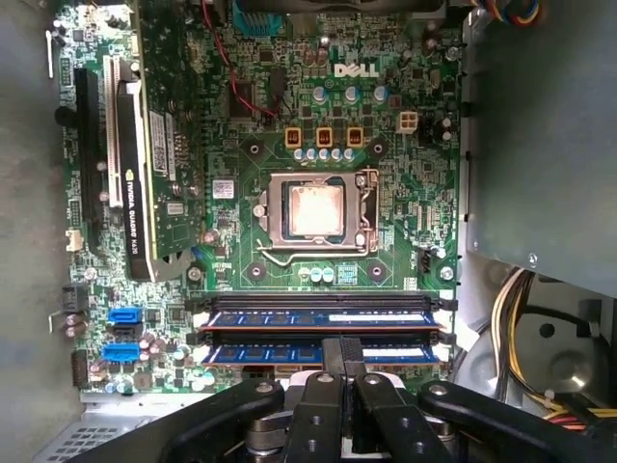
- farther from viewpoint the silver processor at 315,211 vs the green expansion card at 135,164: The silver processor
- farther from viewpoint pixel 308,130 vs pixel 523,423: Pixel 308,130
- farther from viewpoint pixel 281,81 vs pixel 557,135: Pixel 281,81
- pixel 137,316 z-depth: 23.6 cm
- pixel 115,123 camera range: 22.1 cm
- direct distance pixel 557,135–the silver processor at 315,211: 12.7 cm
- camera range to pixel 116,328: 23.6 cm
